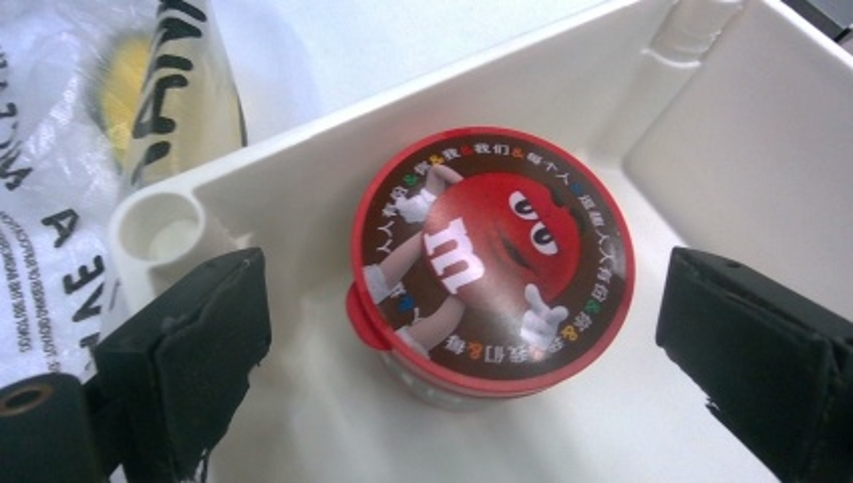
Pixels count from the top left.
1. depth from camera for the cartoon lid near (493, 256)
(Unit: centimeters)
9
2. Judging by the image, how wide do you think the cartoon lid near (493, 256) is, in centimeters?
6
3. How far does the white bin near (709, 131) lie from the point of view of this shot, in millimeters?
162
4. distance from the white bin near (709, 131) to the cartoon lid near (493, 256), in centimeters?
12
